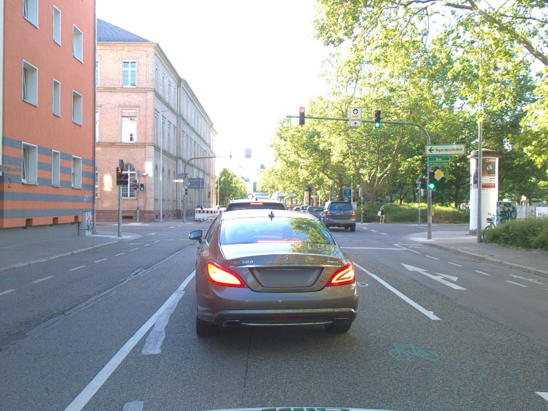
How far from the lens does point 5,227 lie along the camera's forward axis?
17.9 meters

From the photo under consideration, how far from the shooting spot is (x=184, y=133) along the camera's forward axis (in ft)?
194

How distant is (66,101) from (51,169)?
323 centimetres

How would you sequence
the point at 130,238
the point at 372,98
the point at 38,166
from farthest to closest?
1. the point at 372,98
2. the point at 130,238
3. the point at 38,166

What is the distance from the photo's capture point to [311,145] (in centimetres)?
6560

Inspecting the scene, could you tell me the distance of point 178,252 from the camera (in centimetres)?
1812

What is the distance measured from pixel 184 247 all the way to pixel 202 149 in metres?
56.5

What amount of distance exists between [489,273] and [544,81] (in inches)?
332

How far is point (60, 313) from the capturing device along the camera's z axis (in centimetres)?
825

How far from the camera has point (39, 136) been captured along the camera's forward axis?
67.4 ft

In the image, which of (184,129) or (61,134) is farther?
(184,129)

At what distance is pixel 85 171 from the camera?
85.5 ft

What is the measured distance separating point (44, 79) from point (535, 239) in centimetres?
1849

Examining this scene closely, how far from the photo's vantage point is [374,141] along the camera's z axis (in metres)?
46.5

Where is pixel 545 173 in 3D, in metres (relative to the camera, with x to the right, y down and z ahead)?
(10.18, -1.15, 20.70)

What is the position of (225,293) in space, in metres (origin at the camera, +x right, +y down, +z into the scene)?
(-0.50, 0.85, 5.61)

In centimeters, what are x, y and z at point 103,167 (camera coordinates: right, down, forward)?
(-1359, -290, 4415)

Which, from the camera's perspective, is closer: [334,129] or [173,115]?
[334,129]

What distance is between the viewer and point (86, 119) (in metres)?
26.1

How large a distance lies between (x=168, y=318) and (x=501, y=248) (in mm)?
15193

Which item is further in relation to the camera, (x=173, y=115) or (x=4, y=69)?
(x=173, y=115)

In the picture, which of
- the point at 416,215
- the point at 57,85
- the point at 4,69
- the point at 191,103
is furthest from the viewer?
the point at 191,103

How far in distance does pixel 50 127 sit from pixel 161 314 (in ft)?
52.7
